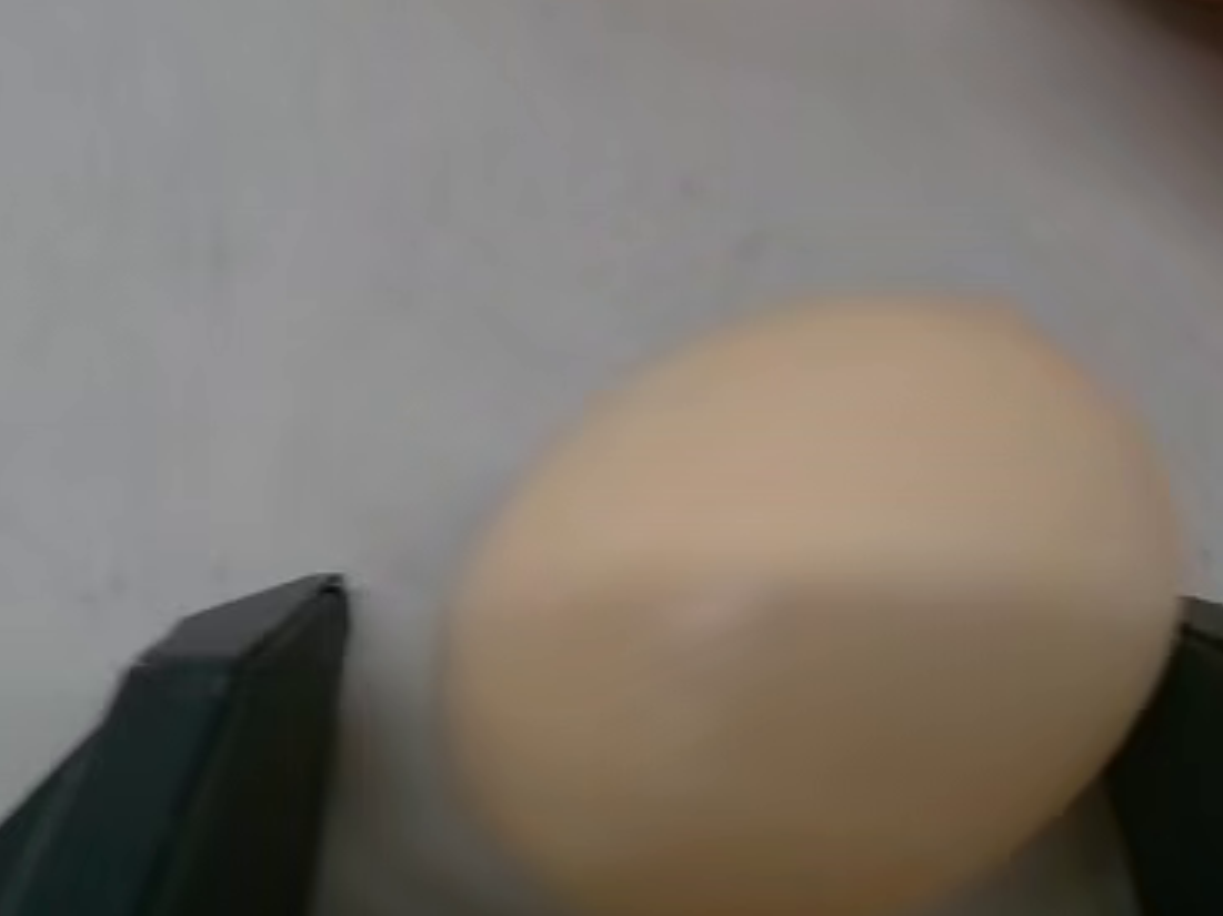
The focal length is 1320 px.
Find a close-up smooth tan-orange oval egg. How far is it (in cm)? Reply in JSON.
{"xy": [821, 627], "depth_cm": 7.3}
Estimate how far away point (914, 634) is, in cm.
7.4
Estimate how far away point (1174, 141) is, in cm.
12.8
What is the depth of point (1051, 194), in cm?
12.4
